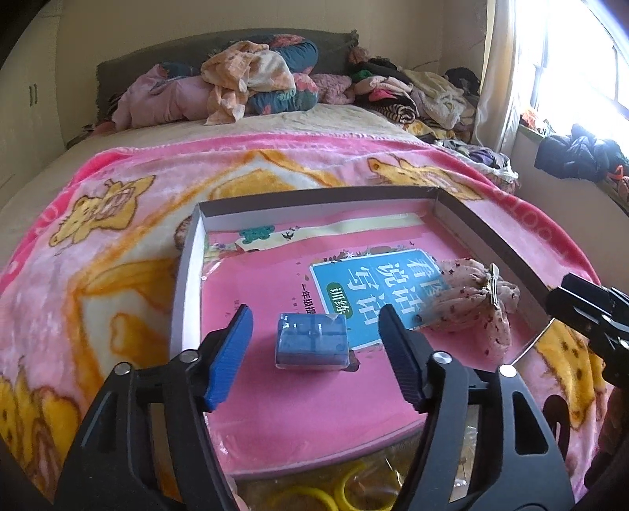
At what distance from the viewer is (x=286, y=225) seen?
258 millimetres

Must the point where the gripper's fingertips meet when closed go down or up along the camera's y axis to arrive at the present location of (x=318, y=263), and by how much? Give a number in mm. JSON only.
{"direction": "up", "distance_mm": 23}

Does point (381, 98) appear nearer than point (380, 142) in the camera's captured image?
No

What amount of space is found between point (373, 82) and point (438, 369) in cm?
158.9

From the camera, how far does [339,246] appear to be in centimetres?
23.5

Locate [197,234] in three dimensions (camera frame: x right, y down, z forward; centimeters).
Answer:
(-10.4, -1.4, 19.9)

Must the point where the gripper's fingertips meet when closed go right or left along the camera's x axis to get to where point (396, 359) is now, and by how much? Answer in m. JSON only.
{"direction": "right", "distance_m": 0.032}

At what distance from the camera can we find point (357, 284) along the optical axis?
7.73 inches

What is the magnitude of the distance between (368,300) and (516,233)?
317 millimetres

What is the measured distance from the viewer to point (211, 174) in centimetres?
35.4

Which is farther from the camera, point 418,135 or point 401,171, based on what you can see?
point 418,135

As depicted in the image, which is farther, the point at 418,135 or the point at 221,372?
the point at 418,135

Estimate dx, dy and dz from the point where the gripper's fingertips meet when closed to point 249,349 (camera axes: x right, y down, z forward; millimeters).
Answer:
(-43, 32, 19)

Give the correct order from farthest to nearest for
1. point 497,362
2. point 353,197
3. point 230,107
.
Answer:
point 230,107, point 353,197, point 497,362

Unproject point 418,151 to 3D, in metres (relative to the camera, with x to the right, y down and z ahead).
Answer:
(0.261, -0.246, 0.527)

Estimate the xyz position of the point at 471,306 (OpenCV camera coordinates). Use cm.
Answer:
(12.2, 4.3, 15.5)

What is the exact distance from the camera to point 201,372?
0.217 ft

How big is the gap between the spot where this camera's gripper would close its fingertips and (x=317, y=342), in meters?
0.018

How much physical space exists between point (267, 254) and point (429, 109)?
62.81 inches

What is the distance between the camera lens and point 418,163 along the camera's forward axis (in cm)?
48.2

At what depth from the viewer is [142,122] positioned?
87.0cm

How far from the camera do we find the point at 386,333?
0.320ft

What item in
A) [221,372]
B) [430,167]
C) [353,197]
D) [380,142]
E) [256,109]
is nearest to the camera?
[221,372]

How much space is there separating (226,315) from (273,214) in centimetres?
12.2

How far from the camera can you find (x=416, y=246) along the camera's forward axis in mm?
246

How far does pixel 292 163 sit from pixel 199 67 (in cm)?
154.9

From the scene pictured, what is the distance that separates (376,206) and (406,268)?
3.79 inches
